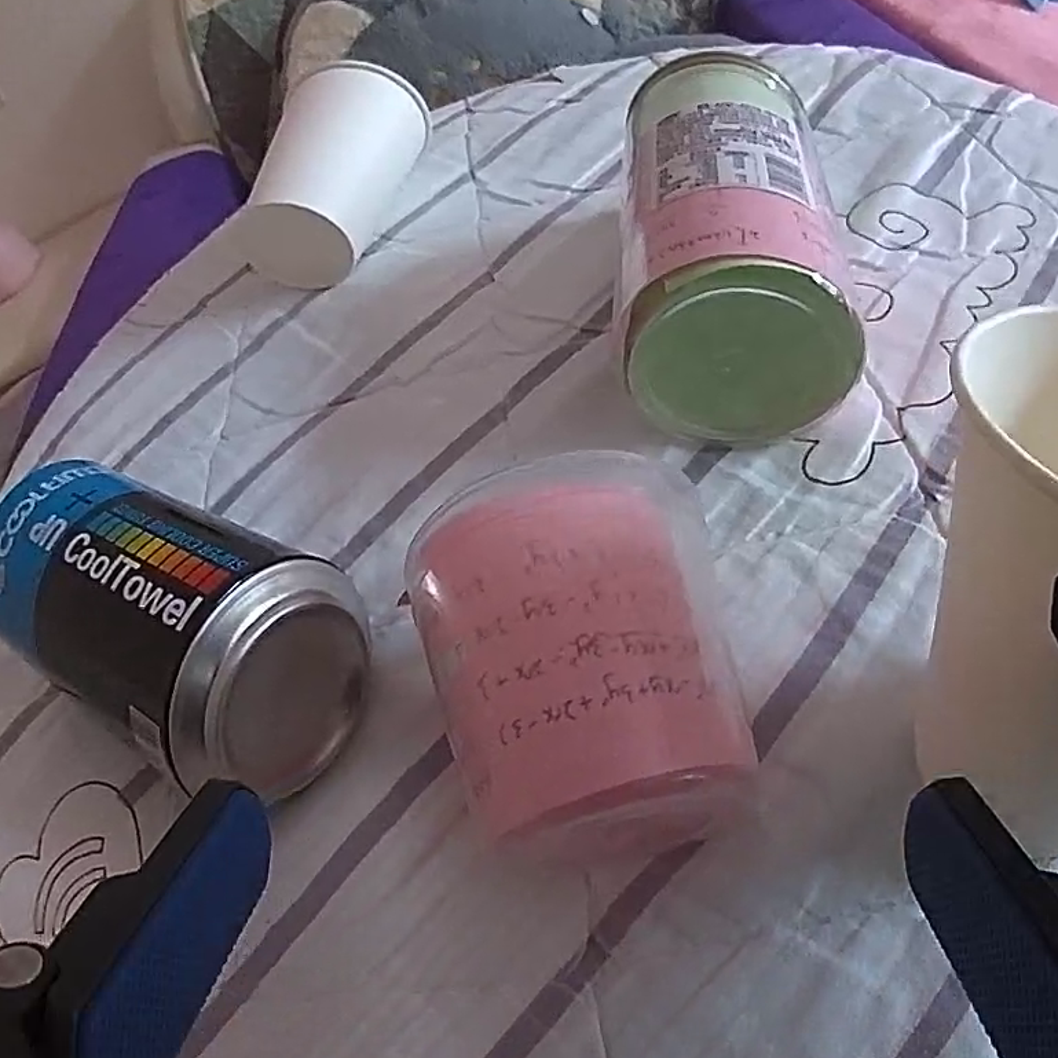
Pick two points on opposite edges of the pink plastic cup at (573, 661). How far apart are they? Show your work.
Real span ≈ 5.4 cm
Edges: (439, 693), (718, 628)
Apparent span = √((718 − 439)² + (693 − 628)²) = 286 px
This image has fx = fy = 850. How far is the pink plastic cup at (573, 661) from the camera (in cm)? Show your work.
Distance from the camera = focal length × real span ÷ apparent span = 850 × 5.4 ÷ 286 = 16.0 cm
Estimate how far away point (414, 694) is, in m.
0.211
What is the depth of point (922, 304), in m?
0.252
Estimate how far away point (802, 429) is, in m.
0.235
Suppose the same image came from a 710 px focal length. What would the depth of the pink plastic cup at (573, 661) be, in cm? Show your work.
Distance from the camera = focal length × real span ÷ apparent span = 710 × 5.4 ÷ 286 = 13.4 cm
